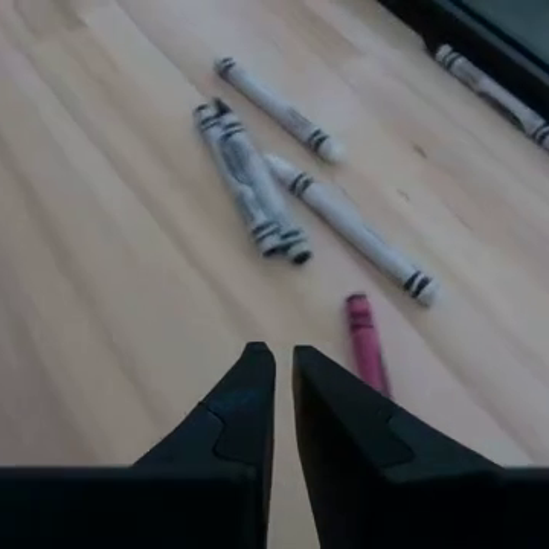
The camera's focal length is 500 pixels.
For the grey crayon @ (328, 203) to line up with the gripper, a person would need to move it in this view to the left.
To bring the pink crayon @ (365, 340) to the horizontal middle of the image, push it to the left.
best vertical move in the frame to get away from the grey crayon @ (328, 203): down
